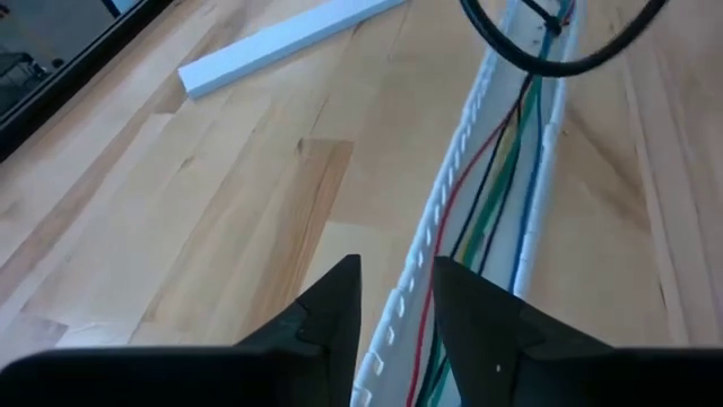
<question>What is the depth value of the spot at pixel (626,101)? [centimeters] Answer in JSON.</question>
<answer>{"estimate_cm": 25.9}</answer>
<question>How far into the scene is the spot at pixel (192,235), counting from the camera? [centimeters] Answer in JSON.</question>
<answer>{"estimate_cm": 25.6}</answer>
<question>Depth order question: does the spot at pixel (577,166) come after the spot at pixel (276,335) going away from the camera? Answer in JSON.</question>
<answer>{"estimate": true}</answer>
